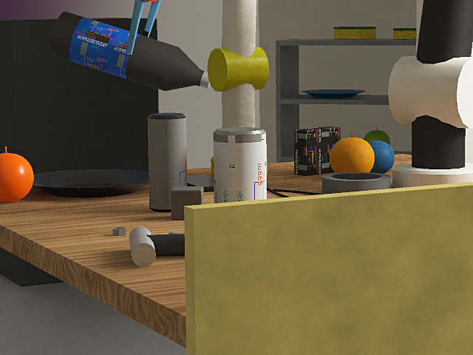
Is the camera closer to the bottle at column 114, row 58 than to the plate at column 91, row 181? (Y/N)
N.
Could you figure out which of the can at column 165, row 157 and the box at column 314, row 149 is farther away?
box
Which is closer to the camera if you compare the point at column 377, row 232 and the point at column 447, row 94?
point at column 377, row 232
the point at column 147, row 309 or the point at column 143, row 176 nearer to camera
point at column 147, row 309
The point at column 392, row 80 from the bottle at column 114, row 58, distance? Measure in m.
0.68
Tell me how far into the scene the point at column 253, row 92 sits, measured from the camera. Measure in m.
2.17
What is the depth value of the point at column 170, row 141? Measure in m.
1.81
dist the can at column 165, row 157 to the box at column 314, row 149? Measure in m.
0.45
